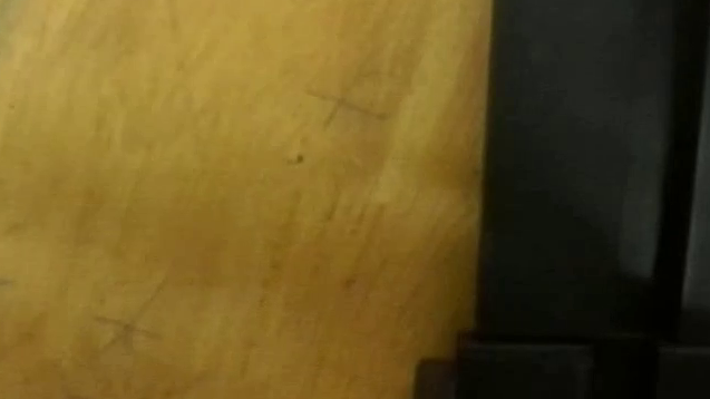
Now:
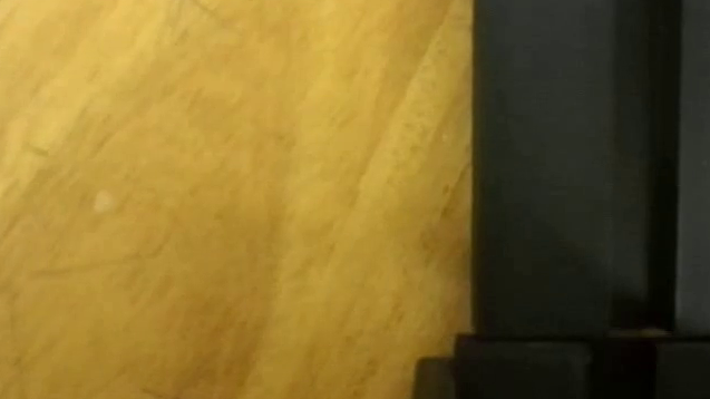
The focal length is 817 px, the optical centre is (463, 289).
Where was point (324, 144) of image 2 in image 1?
out of view
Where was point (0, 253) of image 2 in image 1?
out of view
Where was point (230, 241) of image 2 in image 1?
out of view
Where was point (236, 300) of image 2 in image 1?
out of view
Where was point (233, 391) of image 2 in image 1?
[399, 91]
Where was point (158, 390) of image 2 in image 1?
[324, 92]
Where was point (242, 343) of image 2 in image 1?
[406, 39]
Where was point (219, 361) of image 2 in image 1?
[383, 59]
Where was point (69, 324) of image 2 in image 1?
[230, 24]
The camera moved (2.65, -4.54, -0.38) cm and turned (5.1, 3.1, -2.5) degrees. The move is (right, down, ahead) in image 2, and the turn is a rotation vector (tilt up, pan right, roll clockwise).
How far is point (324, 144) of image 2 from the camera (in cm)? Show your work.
In image 1: out of view, so can't triangulate
Depth by eye ≈ 16.2 cm
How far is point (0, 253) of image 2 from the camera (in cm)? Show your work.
In image 1: out of view, so can't triangulate
Depth by eye ≈ 15.7 cm
